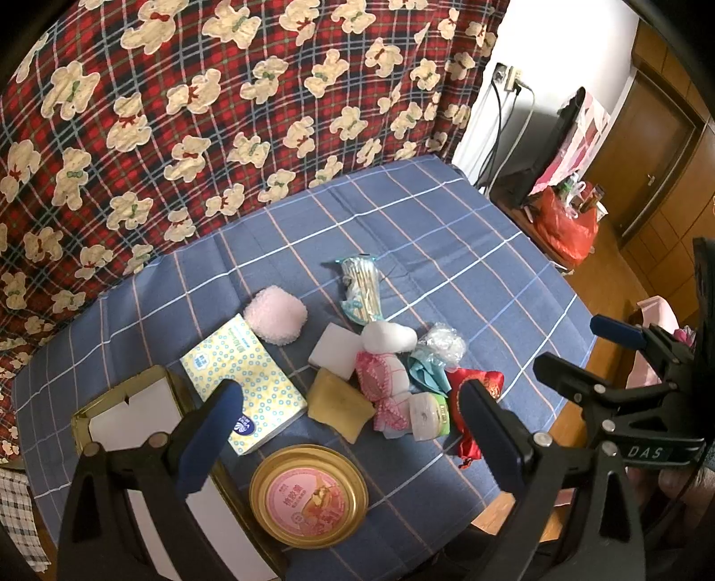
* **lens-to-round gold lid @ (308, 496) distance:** 0.211 meters
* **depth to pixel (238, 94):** 0.253 meters
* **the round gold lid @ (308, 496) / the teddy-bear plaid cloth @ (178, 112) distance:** 0.449 meters
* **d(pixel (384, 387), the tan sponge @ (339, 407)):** 0.063 meters
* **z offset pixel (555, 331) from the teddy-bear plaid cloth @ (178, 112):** 0.165 meters
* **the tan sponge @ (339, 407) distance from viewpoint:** 0.239 meters
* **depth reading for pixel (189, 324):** 0.338 meters
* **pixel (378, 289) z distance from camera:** 0.372 meters
